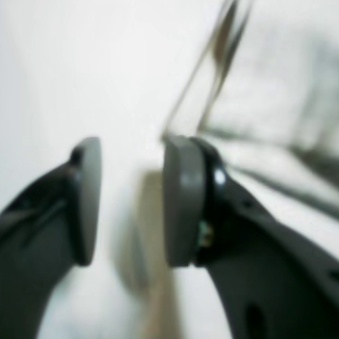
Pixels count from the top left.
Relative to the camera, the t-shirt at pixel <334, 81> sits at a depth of 12 centimeters.
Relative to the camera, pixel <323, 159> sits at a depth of 12 centimeters.
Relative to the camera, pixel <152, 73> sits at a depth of 13 centimeters.
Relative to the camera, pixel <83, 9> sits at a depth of 14 centimeters.
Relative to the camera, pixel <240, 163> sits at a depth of 12 centimeters.
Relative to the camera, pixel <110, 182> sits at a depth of 13 centimeters.
